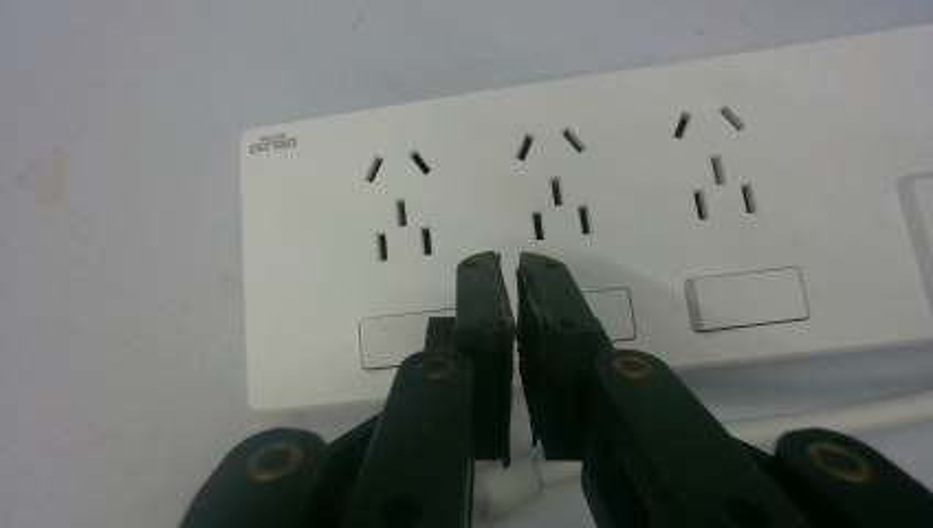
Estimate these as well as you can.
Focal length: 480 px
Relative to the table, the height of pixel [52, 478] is 0.0 cm.
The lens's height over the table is 15.5 cm.
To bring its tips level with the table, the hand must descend 4.3 cm.
